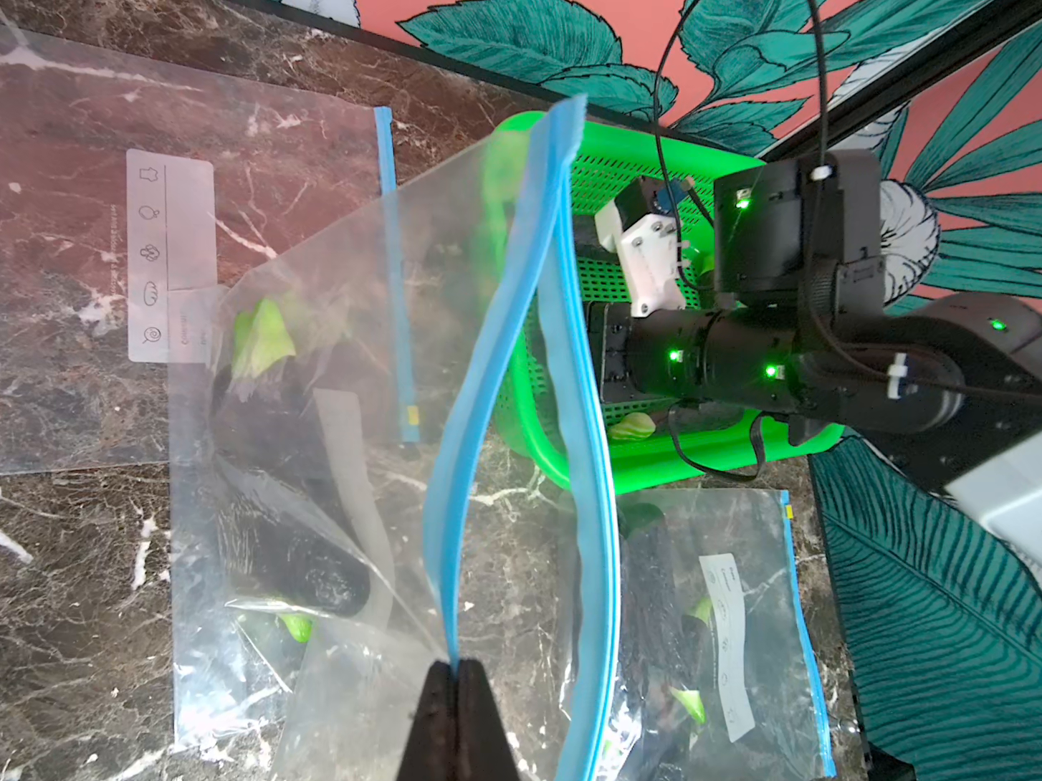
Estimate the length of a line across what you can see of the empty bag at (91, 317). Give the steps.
Real span ≈ 27.0 cm
Opposite edges: (80, 466), (111, 51)
Span in pixels = √((111 − 80)² + (466 − 51)²) = 416 px
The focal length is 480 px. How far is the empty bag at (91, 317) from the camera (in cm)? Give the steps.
Distance = focal length × real span ÷ span in pixels = 480 × 27.0 ÷ 416 = 31.2 cm
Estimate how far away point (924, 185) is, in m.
0.559
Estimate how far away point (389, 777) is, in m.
0.266
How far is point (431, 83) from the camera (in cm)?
44.9
